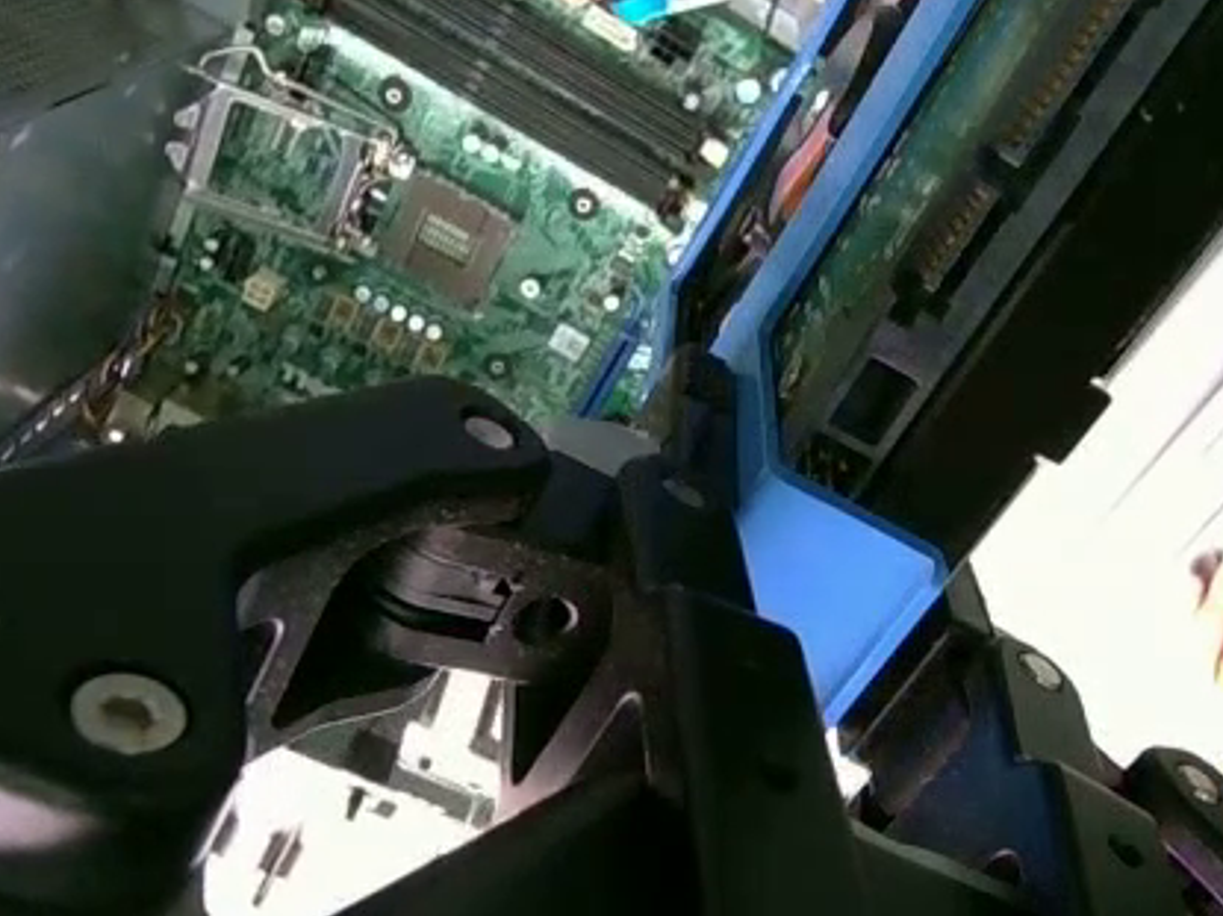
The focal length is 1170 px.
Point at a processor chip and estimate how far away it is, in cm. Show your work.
Location: (446, 237)
Opposite edges: (396, 214), (496, 264)
Size in the image = √((496 - 396)² + (264 - 214)²) = 112 px
Real size ≈ 4.0 cm
Distance = focal length · real size / size in the image = 1170 · 4.0 / 112 = 41.8 cm
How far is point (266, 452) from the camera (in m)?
0.091
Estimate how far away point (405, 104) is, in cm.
40.7
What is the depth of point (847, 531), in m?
0.129
